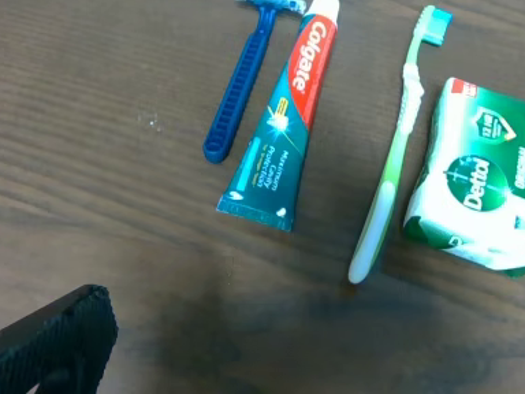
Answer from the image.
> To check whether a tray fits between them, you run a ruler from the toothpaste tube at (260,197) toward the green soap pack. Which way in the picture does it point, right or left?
right
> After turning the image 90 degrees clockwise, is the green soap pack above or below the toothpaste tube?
below
